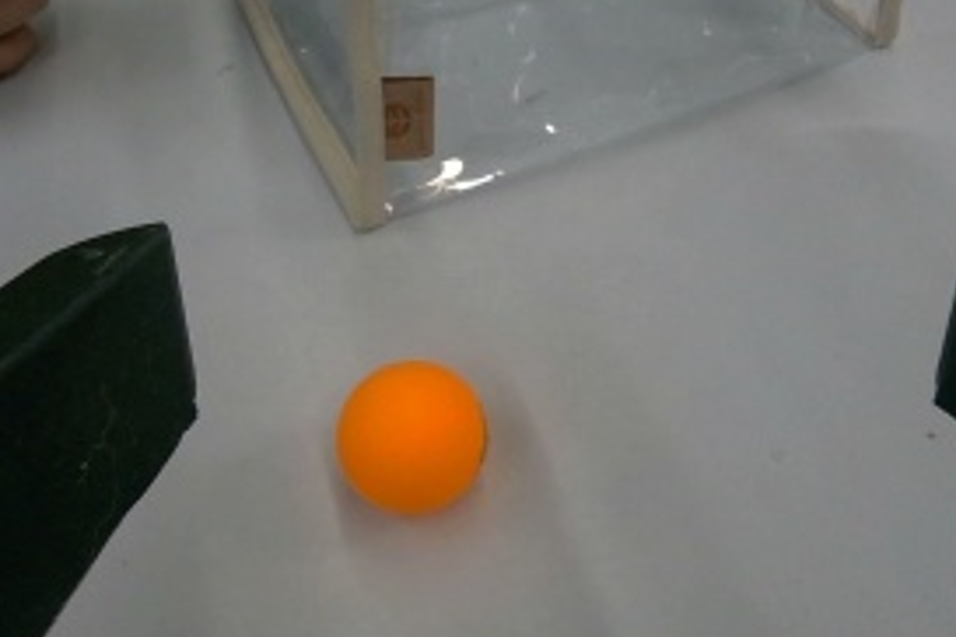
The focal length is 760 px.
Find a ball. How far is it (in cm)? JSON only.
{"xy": [407, 432], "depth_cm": 18.8}
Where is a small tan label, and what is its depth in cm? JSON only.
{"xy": [407, 120], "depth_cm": 25.5}
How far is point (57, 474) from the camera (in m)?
0.066
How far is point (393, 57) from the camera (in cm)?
35.0
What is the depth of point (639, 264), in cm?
26.5
